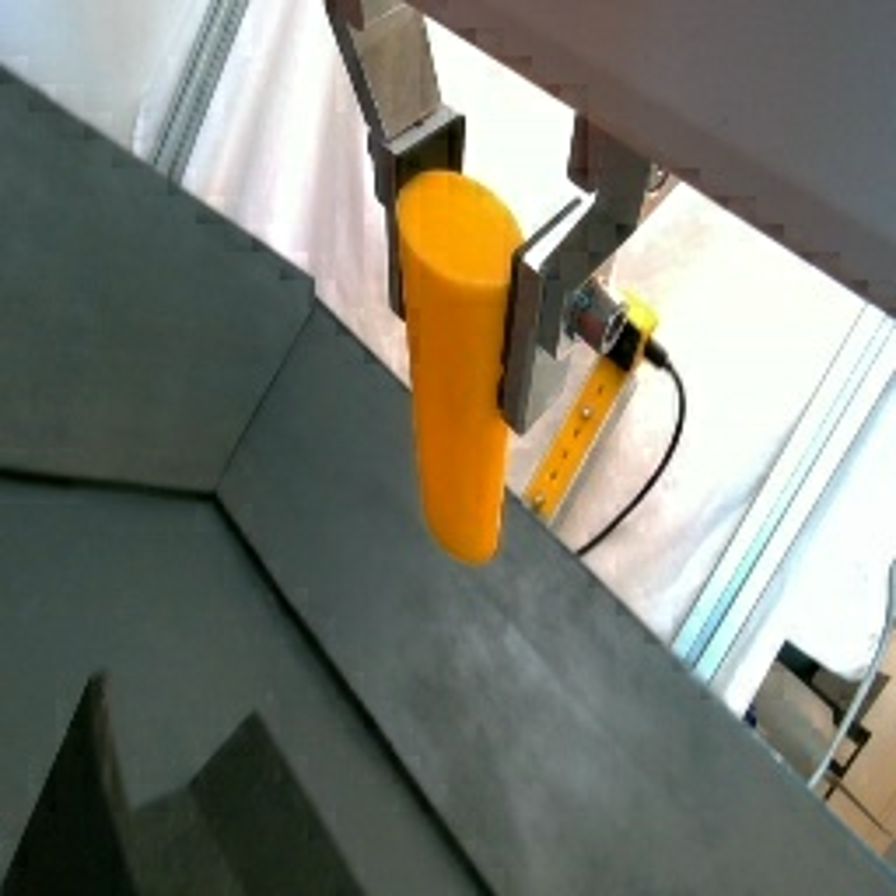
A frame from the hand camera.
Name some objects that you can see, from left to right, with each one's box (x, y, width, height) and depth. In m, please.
- dark gray foam block: [0, 70, 312, 420], 0.436 m
- dark gray foam block: [0, 480, 480, 416], 0.365 m
- dark gray foam block: [220, 308, 672, 588], 0.397 m
- yellow perforated metal bracket: [525, 290, 133, 232], 0.540 m

